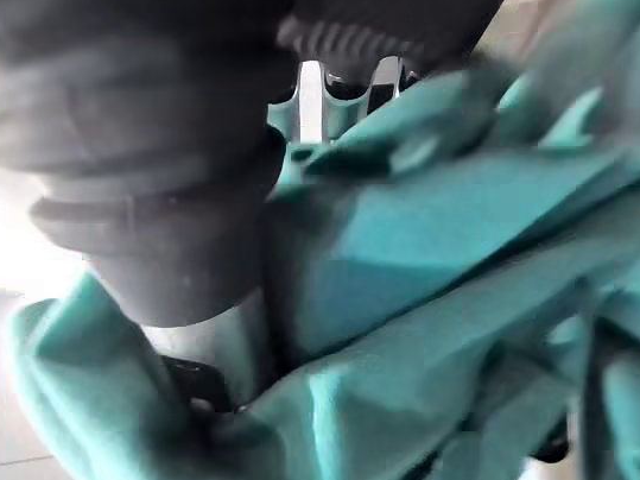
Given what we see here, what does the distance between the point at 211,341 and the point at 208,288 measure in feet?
0.039

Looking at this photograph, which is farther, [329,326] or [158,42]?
[329,326]

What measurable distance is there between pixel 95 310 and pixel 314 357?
45 millimetres

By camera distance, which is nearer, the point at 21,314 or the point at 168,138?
the point at 168,138

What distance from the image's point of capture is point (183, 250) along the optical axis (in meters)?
0.059

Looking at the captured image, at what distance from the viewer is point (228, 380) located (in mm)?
71

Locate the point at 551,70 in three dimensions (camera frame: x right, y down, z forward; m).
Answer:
(0.055, -0.040, 0.091)

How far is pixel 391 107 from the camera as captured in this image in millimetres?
82

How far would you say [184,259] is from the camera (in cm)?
6.1

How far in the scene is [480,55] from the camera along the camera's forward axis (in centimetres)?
8.9

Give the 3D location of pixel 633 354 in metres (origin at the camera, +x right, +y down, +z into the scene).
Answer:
(0.069, 0.025, 0.081)

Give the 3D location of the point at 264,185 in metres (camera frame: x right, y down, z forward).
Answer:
(-0.010, -0.009, 0.062)

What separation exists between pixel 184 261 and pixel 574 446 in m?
0.122

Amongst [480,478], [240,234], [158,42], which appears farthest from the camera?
[480,478]

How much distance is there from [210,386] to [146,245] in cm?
3.2

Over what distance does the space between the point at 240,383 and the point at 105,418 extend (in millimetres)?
26

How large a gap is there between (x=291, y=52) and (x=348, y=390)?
0.059 metres

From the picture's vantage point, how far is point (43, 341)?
0.214 feet

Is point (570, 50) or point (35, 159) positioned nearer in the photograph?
point (35, 159)

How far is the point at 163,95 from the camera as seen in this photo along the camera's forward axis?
45 millimetres

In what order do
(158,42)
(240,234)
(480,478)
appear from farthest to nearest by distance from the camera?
(480,478)
(240,234)
(158,42)

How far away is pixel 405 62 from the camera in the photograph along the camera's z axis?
7.9 cm

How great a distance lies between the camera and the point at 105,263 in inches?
2.32
